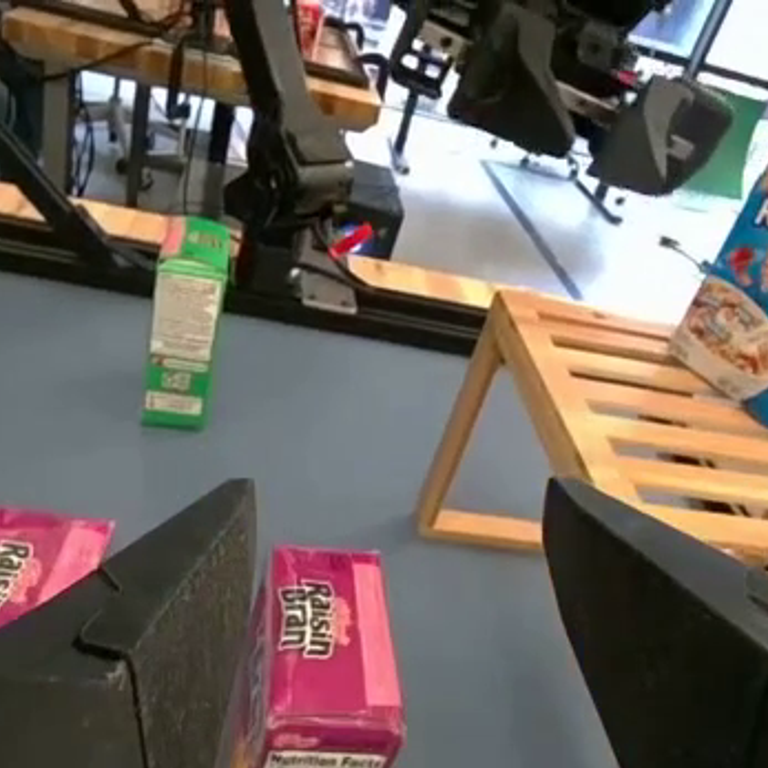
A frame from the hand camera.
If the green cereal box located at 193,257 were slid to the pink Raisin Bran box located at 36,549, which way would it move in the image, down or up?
Down.
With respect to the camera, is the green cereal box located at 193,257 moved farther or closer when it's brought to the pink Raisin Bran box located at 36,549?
Closer.
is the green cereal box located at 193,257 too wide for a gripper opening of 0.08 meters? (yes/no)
No.
